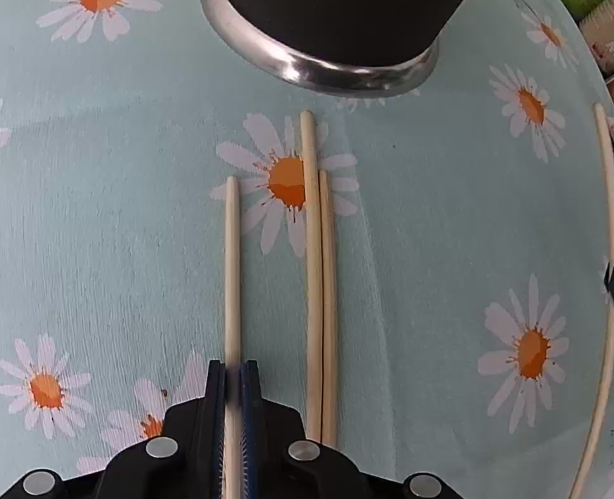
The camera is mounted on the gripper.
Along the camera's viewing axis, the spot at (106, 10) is 14.2 cm out.
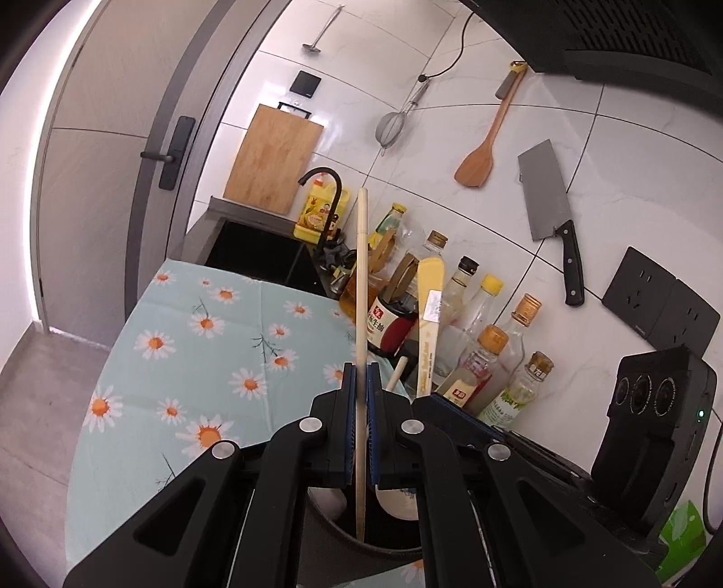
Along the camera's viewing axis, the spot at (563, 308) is 32.5 cm out.
